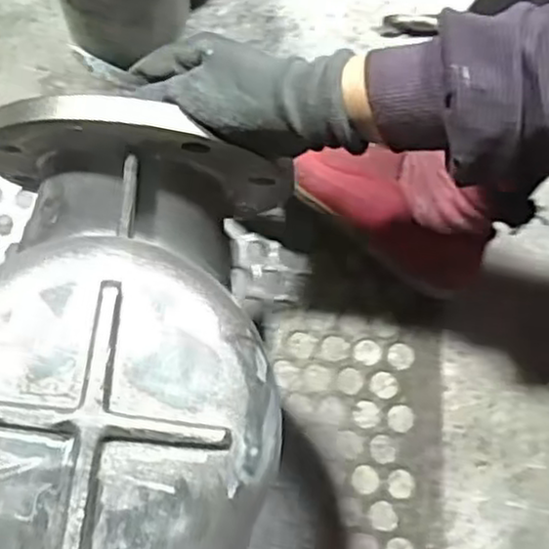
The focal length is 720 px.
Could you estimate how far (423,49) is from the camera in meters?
0.35

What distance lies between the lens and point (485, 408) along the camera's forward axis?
60.5 cm

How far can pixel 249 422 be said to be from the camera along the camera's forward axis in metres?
0.38

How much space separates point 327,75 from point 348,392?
0.962 feet

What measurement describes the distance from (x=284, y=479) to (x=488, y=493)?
0.15m

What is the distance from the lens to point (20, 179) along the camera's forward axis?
0.51 metres

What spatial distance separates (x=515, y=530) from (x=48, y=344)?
401 mm

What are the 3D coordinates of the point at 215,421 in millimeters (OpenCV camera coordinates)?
(-30, 70, 368)

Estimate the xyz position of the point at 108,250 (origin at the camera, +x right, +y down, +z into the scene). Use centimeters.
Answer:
(-9.0, -1.4, 38.4)

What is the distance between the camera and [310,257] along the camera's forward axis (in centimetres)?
61.3

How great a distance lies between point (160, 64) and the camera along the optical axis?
1.365 feet

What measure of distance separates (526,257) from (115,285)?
392 millimetres

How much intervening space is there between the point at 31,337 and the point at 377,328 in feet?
1.05

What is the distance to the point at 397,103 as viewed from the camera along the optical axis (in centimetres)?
36.2

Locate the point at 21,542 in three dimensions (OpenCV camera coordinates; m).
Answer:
(-0.118, 0.122, 0.345)

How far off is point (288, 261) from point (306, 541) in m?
0.21

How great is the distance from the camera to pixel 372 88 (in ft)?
1.20

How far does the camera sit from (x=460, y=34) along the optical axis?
33.8cm
